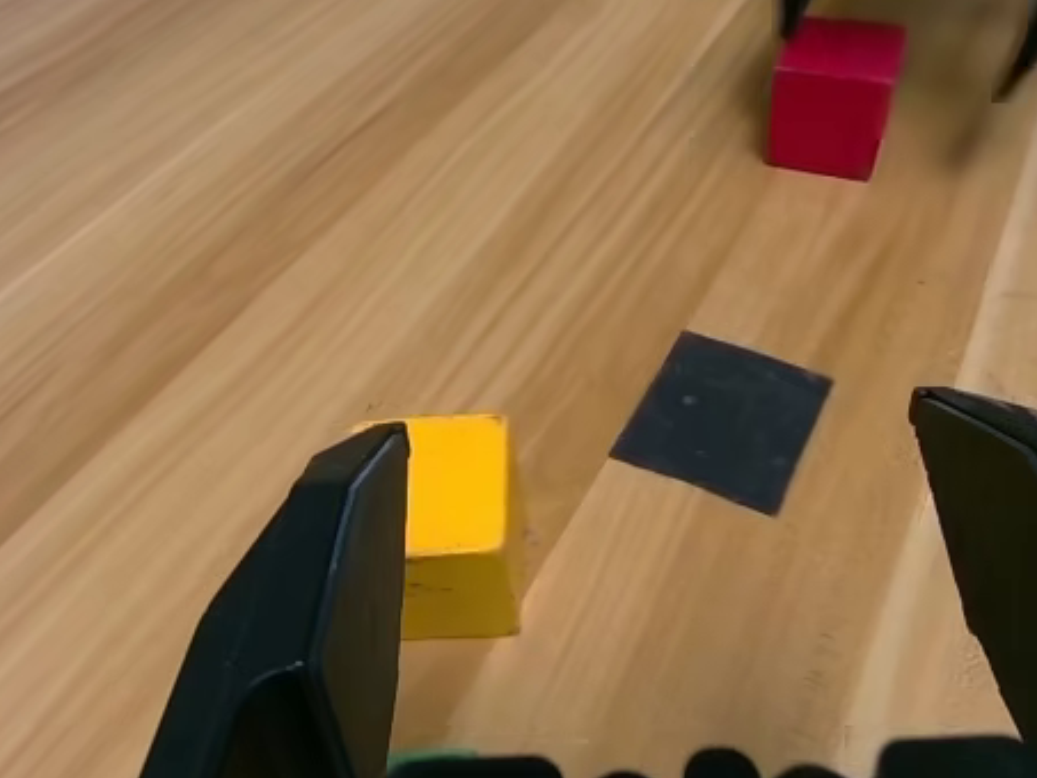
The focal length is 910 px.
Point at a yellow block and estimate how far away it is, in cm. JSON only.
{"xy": [452, 522], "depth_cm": 20.4}
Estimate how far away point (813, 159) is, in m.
0.336
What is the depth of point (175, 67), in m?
0.422
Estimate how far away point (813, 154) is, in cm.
33.4
